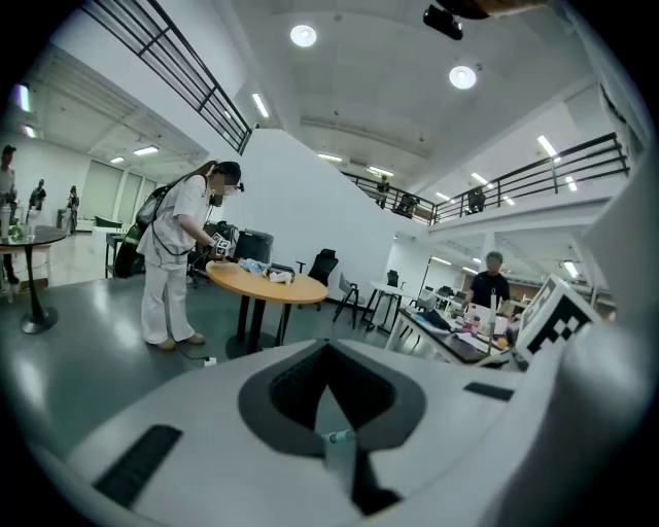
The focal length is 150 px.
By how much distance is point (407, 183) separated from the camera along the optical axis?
3865 mm

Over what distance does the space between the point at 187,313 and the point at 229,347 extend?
0.735 meters

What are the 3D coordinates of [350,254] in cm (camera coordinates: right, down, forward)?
(42.7, -18.3, 318.9)

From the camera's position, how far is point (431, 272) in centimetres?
411.7

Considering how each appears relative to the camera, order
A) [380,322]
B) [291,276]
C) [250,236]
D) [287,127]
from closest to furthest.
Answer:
[291,276] < [250,236] < [380,322] < [287,127]

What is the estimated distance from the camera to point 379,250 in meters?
3.260

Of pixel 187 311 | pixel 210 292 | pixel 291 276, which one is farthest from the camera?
pixel 210 292

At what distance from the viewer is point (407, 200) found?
389.8cm

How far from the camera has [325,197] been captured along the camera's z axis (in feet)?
9.916

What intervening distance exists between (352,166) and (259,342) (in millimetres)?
4603

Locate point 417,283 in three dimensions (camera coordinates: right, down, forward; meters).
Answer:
(2.609, 0.599, 4.258)

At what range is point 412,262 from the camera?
420.3cm

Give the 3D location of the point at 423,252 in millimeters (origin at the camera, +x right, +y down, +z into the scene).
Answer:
(2762, -321, 4173)

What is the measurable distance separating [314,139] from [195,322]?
15.901 feet

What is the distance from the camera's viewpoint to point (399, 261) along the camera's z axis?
4.195 metres

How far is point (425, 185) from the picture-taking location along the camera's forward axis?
340.5 centimetres

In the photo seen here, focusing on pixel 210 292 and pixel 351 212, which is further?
pixel 351 212

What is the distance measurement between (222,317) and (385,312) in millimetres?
2686

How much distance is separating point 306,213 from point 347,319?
2.179 metres

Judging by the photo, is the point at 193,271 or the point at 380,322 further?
the point at 380,322

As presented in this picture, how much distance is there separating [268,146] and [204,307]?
3.265 metres

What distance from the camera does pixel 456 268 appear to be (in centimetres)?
414.1
